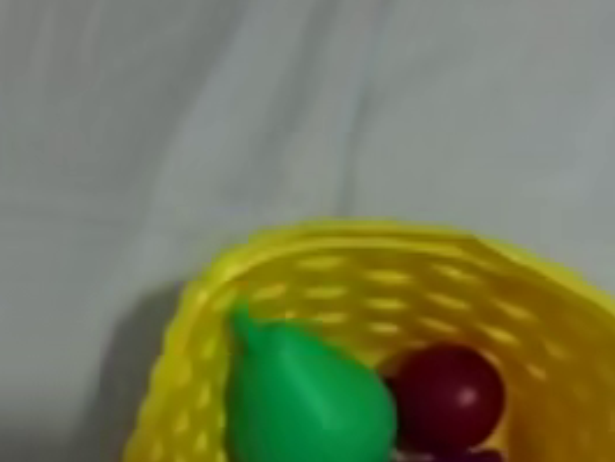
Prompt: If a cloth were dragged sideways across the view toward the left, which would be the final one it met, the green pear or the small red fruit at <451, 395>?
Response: the green pear

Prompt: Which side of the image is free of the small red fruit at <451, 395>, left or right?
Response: left

